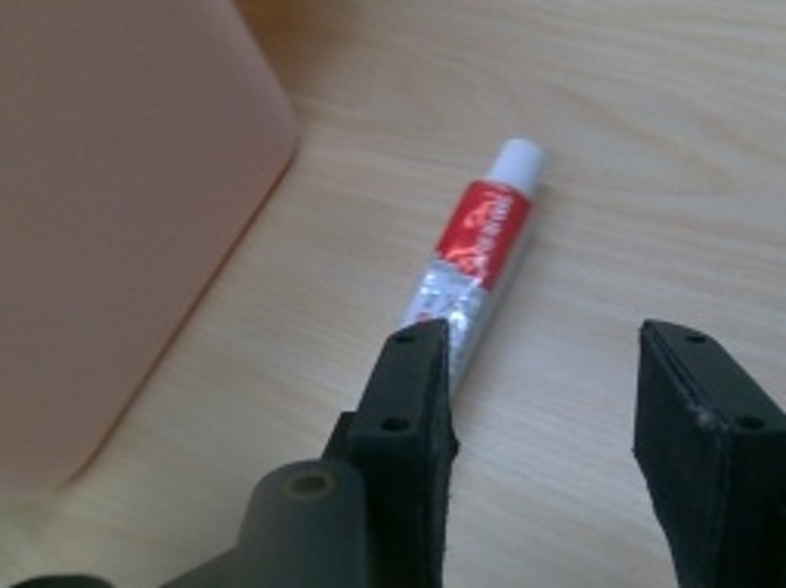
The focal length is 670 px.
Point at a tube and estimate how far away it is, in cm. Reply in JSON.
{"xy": [471, 261], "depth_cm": 17.6}
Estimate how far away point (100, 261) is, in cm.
17.0
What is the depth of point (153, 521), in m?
0.183
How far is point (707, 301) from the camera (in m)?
0.180
